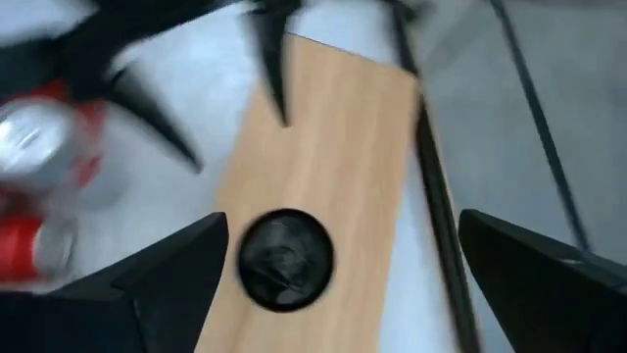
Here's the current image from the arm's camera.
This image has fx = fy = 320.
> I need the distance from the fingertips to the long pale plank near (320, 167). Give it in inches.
~9.8in
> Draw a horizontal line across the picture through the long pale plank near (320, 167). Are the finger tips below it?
yes
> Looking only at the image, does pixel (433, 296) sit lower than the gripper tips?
yes
